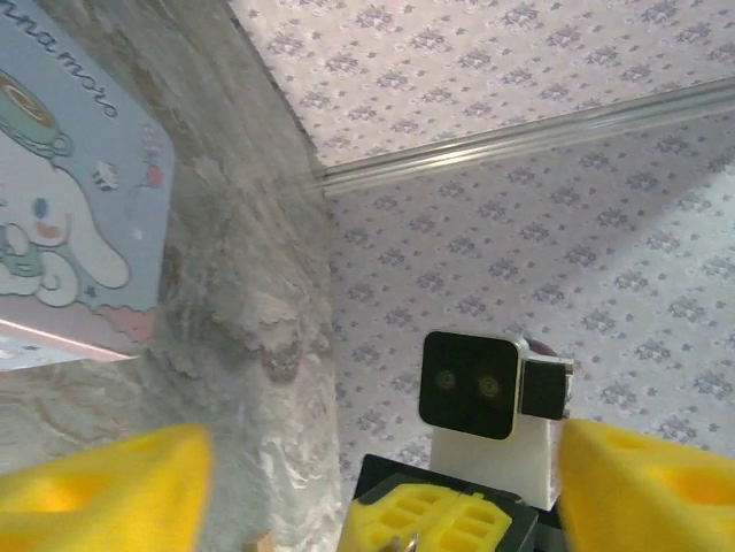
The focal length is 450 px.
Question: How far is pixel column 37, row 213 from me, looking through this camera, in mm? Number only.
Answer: 169

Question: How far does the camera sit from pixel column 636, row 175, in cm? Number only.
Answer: 75.3

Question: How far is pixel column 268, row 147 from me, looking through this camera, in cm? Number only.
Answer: 60.0

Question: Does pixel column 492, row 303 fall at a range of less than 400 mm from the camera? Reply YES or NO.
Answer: NO

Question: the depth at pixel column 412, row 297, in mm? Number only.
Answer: 765

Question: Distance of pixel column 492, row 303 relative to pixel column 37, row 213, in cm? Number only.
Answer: 65.2

